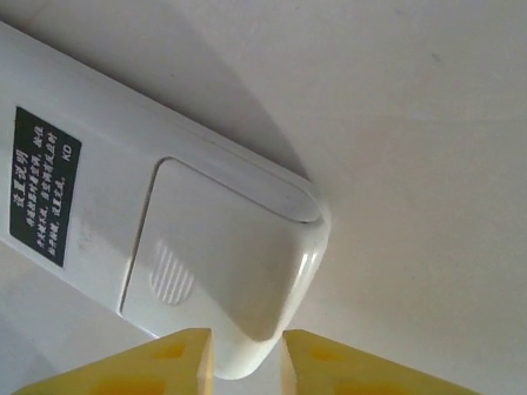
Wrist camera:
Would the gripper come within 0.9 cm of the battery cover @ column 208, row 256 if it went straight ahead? No
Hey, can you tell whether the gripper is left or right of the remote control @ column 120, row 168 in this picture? Right
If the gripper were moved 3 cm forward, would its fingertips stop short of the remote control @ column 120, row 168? No
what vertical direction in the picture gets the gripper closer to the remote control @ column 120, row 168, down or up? Up
